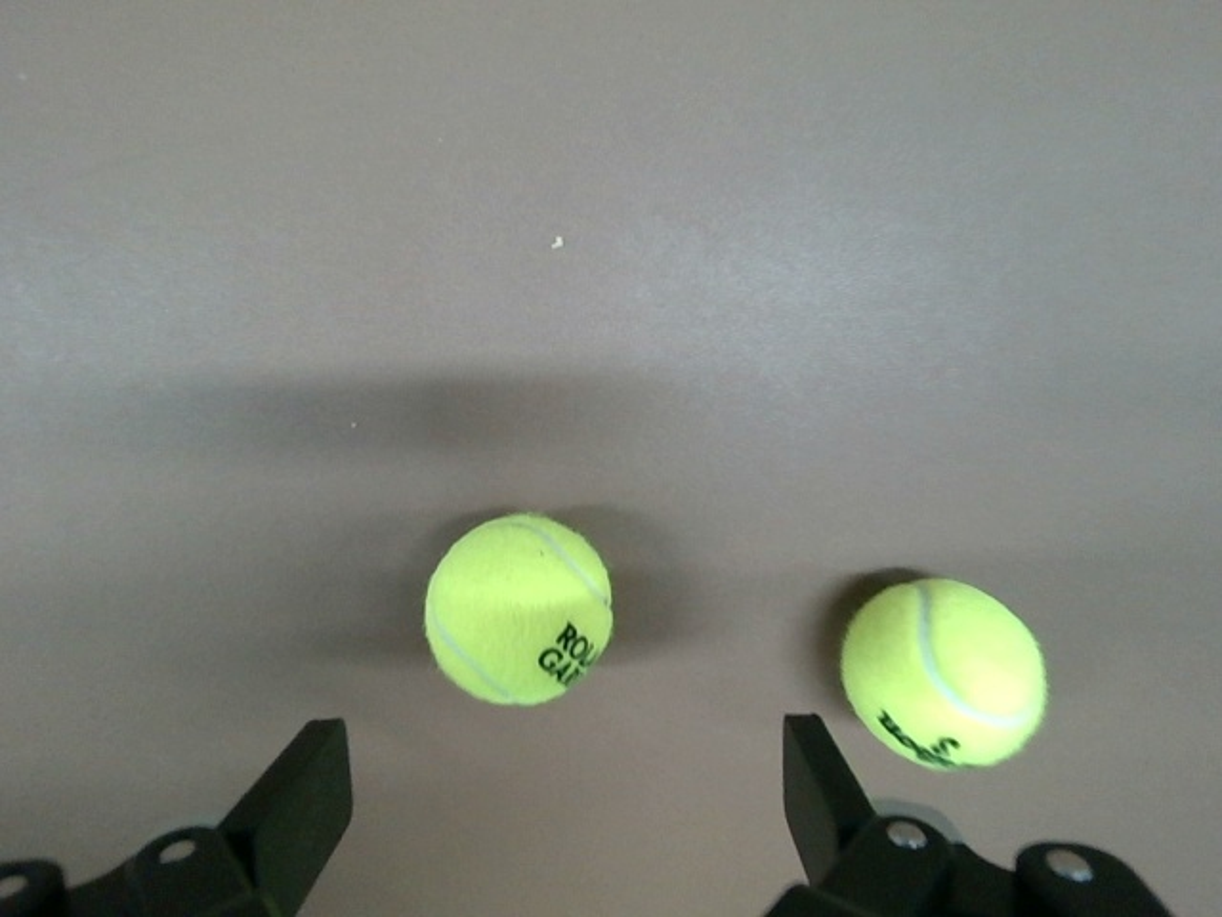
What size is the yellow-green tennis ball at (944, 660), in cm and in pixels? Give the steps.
Physical span ≈ 6.5 cm
Endpoints: (944, 579), (944, 768)
Span in pixels = 768 − 579 = 189 px
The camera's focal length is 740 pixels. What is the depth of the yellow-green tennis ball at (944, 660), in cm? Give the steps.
Distance = focal length × physical span ÷ span in pixels = 740 × 6.5 ÷ 189 = 25.4 cm
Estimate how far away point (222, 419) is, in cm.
29.0
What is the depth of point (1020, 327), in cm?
28.1
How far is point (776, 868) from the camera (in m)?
0.32
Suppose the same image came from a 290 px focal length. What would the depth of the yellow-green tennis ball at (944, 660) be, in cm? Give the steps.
Distance = focal length × physical span ÷ span in pixels = 290 × 6.5 ÷ 189 = 10.0 cm
